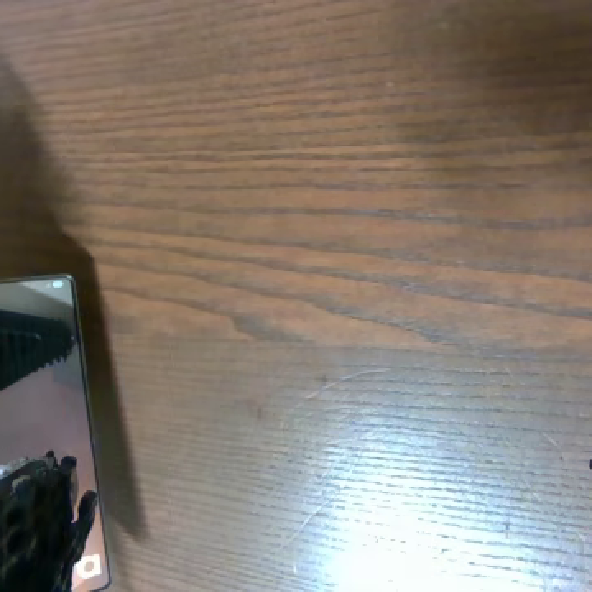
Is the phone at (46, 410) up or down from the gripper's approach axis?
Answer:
Down
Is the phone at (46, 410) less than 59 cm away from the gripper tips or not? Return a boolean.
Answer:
True
